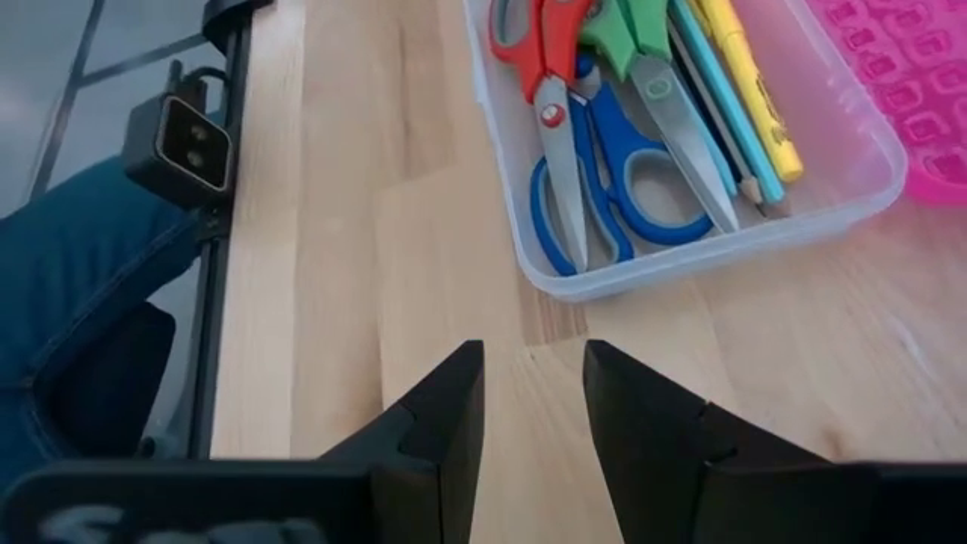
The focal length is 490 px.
| sideways move to the pink lid at (x=898, y=37) | 16.3 cm right |
| sideways move to the yellow pen at (x=722, y=21) | 9.6 cm right |
| the pink lid at (x=898, y=37) distance from lens | 20.5 cm |
| forward gap from fingertips along the tool axis to the yellow pen at (x=722, y=21) | 15.0 cm |
